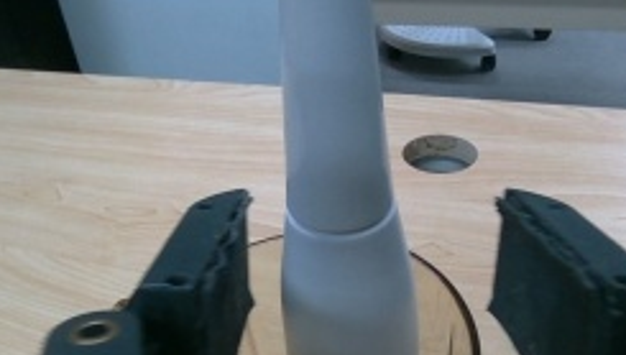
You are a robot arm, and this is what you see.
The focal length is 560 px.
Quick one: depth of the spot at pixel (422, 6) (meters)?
1.321 m from the camera.

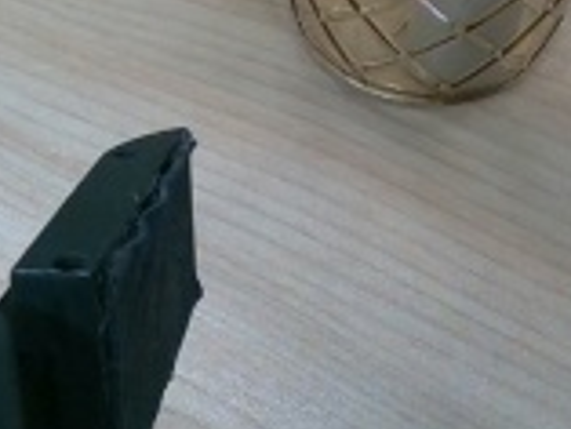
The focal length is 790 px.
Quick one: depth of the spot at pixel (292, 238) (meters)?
0.172 m from the camera.

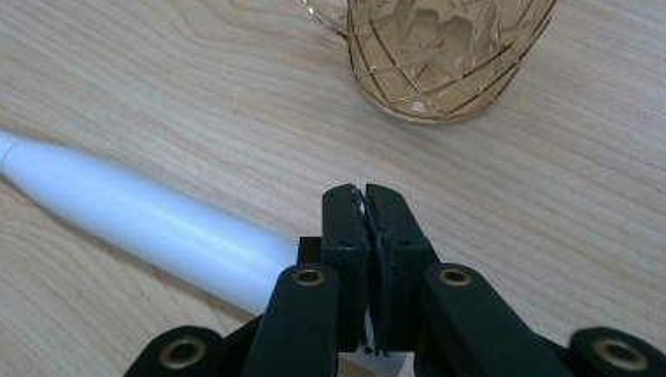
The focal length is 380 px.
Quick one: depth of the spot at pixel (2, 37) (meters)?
0.185 m from the camera.

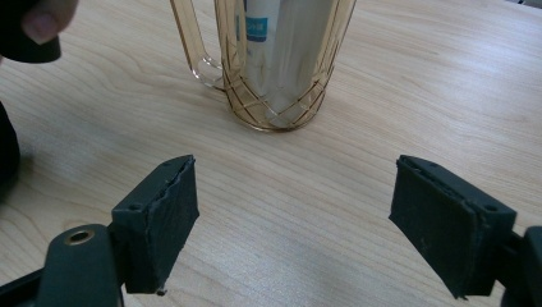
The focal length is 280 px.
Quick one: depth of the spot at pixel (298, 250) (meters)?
0.143 m from the camera.

